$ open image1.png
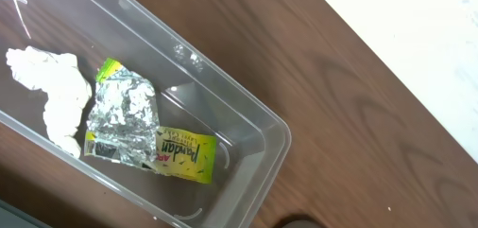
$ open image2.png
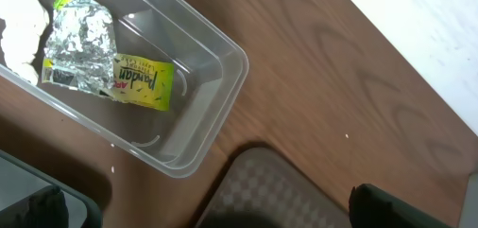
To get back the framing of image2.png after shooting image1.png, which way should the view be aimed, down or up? Down
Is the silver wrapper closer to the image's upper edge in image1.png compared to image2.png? No
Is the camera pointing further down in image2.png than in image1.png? Yes
